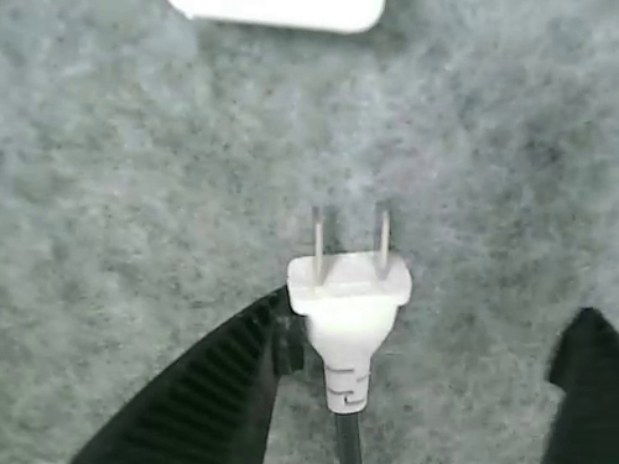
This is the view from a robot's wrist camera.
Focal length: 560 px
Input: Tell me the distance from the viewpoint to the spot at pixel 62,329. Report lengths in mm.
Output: 124 mm, roughly.
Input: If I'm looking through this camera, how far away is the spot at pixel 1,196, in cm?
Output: I'd estimate 11.0 cm.
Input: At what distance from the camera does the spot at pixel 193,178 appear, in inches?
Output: Its depth is about 4.3 in.
